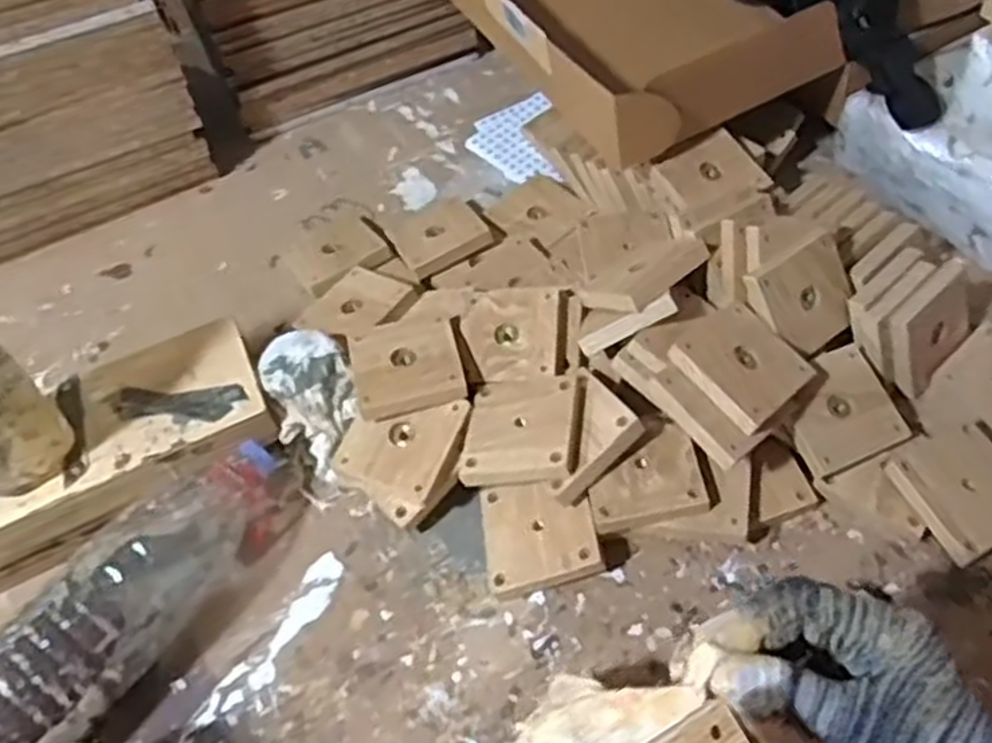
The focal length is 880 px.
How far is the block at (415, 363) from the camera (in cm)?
69.2
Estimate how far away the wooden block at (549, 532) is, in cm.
64.0
